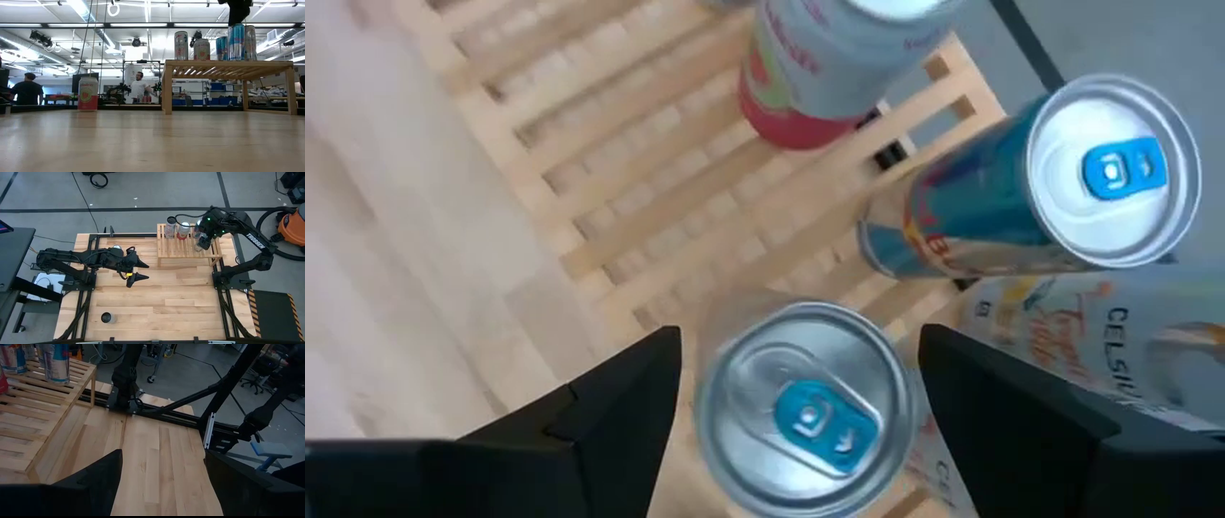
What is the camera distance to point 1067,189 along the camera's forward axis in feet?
0.396

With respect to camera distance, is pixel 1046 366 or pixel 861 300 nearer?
pixel 1046 366

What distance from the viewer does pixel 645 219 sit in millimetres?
233

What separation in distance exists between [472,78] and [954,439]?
10.14 inches

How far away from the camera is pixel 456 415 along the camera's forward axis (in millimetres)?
364

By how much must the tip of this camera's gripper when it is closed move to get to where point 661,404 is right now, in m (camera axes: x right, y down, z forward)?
(-0.029, 0.009, -0.021)

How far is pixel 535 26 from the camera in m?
0.233

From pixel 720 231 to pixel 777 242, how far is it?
1.21 inches

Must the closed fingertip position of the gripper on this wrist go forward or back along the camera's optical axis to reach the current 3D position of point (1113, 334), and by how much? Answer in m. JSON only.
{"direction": "forward", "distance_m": 0.048}

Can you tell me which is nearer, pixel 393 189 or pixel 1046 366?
pixel 1046 366

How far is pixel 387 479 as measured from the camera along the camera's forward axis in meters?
0.035

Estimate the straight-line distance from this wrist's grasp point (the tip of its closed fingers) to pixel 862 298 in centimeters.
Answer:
14.2

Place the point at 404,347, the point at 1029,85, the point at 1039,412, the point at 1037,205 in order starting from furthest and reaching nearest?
the point at 1029,85
the point at 404,347
the point at 1037,205
the point at 1039,412

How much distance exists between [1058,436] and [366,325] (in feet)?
1.507

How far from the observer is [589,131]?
0.761 feet

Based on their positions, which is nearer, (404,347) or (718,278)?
(718,278)

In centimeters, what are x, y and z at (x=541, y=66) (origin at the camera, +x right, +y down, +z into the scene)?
(-11.0, -9.9, 23.2)

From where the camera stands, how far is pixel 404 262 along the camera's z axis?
36.7 cm

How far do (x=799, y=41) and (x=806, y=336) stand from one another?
0.097 meters

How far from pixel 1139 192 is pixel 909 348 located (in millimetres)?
137

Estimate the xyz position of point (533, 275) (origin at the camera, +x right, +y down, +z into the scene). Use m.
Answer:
(-0.187, 0.012, 0.381)

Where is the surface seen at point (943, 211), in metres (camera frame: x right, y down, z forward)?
(0.063, -0.017, 0.159)

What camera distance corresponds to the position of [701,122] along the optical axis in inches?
9.47

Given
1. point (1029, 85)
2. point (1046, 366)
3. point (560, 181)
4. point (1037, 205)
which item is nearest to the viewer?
point (1037, 205)

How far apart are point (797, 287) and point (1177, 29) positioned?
2.049m

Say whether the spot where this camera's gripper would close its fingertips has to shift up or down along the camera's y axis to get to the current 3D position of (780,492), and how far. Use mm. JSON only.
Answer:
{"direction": "down", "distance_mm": 34}

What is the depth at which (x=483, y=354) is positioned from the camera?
370 mm
